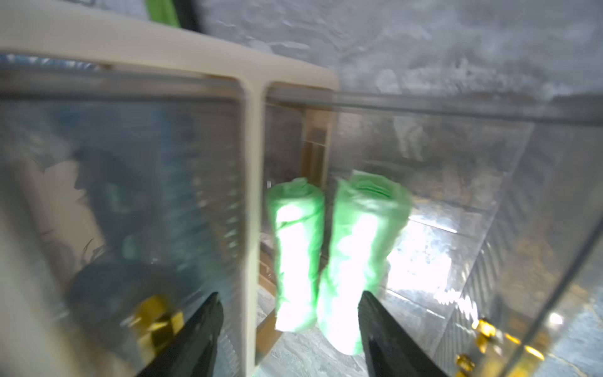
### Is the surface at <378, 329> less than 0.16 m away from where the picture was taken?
yes

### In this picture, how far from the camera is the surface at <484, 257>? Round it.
Maybe 12 cm.

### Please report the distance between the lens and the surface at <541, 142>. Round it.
9 cm.

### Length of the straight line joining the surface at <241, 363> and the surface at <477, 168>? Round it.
Just about 17 cm.

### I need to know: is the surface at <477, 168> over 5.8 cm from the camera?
yes

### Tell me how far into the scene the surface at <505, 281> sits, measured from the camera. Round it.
Close to 12 cm.

